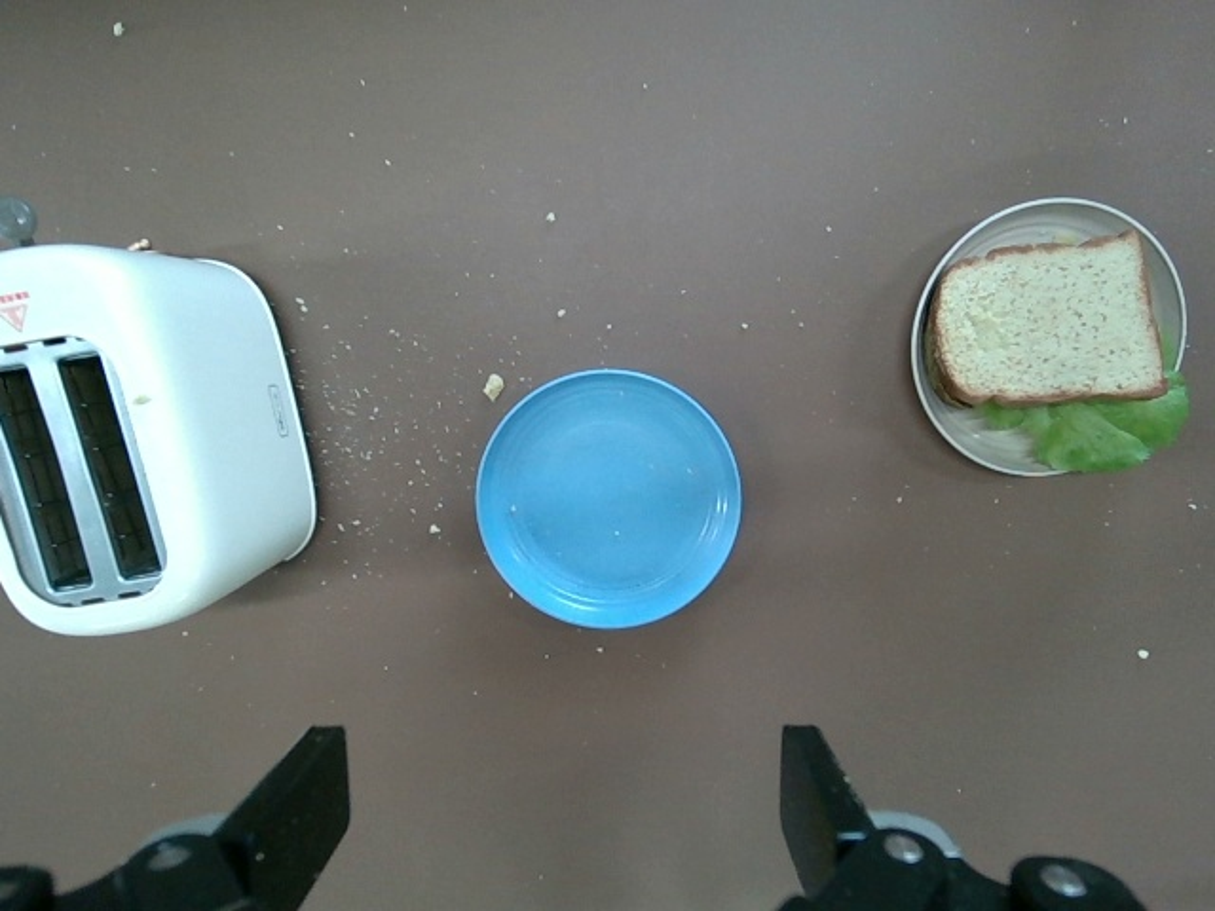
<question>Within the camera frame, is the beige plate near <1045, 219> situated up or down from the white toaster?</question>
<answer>up</answer>
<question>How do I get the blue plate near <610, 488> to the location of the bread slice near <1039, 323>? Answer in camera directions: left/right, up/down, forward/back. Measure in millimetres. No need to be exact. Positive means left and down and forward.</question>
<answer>[-291, -114, -71]</answer>
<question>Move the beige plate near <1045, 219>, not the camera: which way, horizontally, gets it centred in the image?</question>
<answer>left</answer>
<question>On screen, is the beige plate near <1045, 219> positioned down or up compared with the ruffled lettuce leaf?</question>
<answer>up</answer>
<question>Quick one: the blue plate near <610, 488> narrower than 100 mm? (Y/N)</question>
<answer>N</answer>
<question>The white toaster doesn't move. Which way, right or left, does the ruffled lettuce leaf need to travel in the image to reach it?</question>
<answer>left</answer>
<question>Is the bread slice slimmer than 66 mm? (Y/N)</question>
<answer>N</answer>
